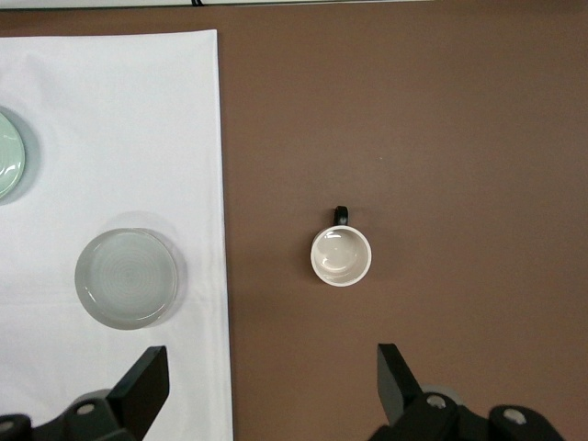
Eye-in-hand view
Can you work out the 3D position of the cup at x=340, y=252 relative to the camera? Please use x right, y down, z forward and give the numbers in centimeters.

(7.9, 5.4, 63.7)

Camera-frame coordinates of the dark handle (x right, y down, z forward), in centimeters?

(7.8, -1.4, 60.6)

